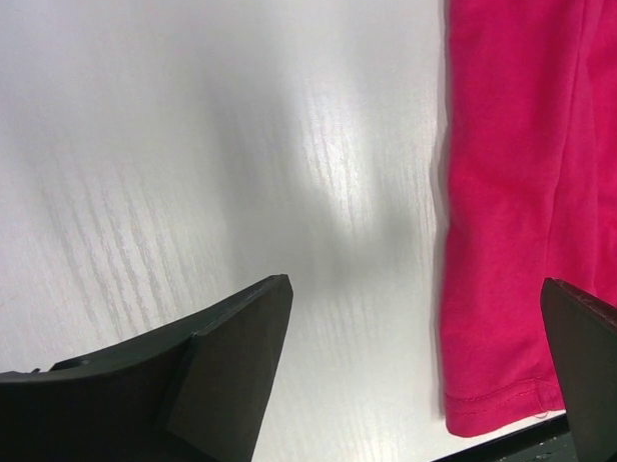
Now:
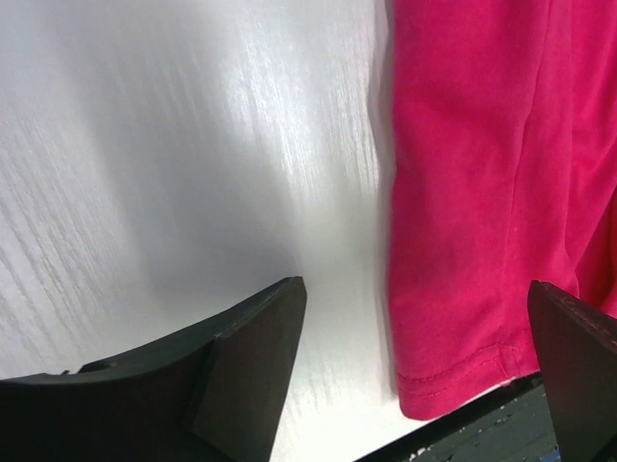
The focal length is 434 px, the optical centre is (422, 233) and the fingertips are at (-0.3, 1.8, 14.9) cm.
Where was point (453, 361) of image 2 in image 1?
[493, 387]
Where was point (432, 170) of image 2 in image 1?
[477, 226]
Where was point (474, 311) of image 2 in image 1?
[513, 346]
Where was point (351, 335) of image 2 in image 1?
[406, 361]
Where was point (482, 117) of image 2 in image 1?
[518, 186]
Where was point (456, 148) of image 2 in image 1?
[497, 210]
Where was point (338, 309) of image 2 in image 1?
[397, 339]
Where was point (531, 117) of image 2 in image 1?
[559, 186]
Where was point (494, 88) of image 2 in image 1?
[527, 164]
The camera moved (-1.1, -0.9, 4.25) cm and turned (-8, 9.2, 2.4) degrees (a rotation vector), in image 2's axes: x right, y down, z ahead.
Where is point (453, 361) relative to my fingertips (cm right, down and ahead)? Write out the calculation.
Same point in image 1: (493, 387)
Lens distortion: small
With the camera's turn undone = (493, 387) rotated by (8, -9.2, -2.4) degrees = (426, 318)
Disparity in y = 318 - 361 = -43 px
Pixels from centre = 318 - 233 = 85 px
Depth = (focal length * move down - pixels from centre * move ahead) / disparity = (434 * (-0.9) - 85 * 4.25) / (-43) = (-390.6 - 361.25) / (-43) = -751.85 / (-43) = 17.5 cm
Right of the camera = (x - centre x) * depth / focal length = (453 - 422) * 17.5 / 434 = 1.2 cm
Down from the camera = (y - centre y) * depth / focal length = (361 - 233) * 17.5 / 434 = 5.2 cm
Offset = (right, down, depth) - fingertips = (1.2, 5.2, 17.5) - (-0.3, 1.8, 14.9) = (1.5, 3.4, 2.6) cm
Would closing now pinch that exact spot? no
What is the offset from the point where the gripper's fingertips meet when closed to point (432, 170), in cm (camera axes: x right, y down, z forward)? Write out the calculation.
Same point in image 1: (477, 226)
Lens distortion: small
With the camera's turn undone = (477, 226) rotated by (8, -9.2, -2.4) degrees = (406, 164)
Disparity in x = 406 - 432 = -26 px
Pixels from centre = 406 - 422 = -16 px
Depth = (focal length * move right - pixels from centre * move ahead) / disparity = (434 * (-1.1) - (-16) * 4.25) / (-26) = (-477.4 - (-68)) / (-26) = -409.4 / (-26) = 15.7 cm
Right of the camera = (x - centre x) * depth / focal length = (432 - 422) * 15.7 / 434 = 0.4 cm
Down from the camera = (y - centre y) * depth / focal length = (170 - 233) * 15.7 / 434 = -2.3 cm
Offset = (right, down, depth) - fingertips = (0.4, -2.3, 15.7) - (-0.3, 1.8, 14.9) = (0.7, -4.1, 0.8) cm
Would closing now pinch that exact spot? no
